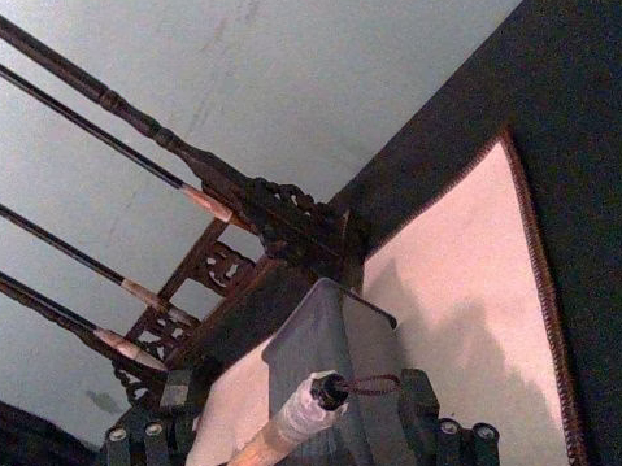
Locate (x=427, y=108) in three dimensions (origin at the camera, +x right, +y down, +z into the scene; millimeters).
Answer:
(98, -105, 436)

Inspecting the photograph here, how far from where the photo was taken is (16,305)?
2.511ft

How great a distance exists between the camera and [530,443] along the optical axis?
0.174 metres

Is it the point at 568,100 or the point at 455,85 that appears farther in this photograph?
the point at 455,85

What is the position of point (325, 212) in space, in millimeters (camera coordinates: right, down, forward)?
(10, -16, 384)

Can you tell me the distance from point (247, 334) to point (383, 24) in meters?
0.315

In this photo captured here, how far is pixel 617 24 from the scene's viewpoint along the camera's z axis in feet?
0.875

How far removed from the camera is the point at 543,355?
18.8 cm

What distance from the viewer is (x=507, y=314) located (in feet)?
0.709

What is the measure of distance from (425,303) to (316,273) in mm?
84

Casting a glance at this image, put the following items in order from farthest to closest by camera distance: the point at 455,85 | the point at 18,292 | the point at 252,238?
the point at 252,238, the point at 18,292, the point at 455,85

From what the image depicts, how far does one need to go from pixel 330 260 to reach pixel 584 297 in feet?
0.588

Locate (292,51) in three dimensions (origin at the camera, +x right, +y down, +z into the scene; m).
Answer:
(-0.016, -0.158, 0.440)

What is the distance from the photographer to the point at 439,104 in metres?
0.417

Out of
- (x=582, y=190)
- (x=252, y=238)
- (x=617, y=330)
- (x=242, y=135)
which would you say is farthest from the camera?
(x=252, y=238)

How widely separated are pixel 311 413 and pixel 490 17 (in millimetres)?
357

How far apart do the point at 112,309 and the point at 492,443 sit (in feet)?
2.242

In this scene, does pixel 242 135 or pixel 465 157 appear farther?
pixel 242 135

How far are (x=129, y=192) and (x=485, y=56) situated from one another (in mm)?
397

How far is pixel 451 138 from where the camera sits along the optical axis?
362 mm

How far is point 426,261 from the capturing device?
0.963ft

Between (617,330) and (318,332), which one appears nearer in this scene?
(617,330)

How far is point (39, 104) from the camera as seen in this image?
0.514m
